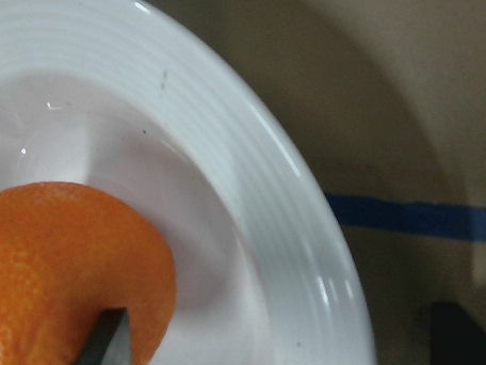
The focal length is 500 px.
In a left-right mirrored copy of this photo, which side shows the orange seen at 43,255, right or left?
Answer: right
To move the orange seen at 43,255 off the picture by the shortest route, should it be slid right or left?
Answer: left
